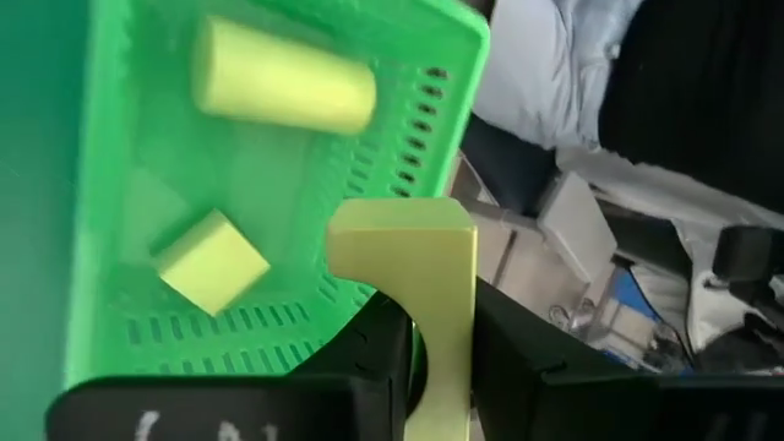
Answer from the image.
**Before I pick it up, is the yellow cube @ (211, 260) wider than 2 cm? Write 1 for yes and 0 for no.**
1

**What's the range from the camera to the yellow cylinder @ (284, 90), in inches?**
about 5.2 in

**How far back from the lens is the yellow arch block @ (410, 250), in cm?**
about 8.1 cm

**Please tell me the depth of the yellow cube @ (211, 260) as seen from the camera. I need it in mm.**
about 153 mm

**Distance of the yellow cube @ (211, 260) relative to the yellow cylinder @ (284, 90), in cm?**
about 7.1 cm

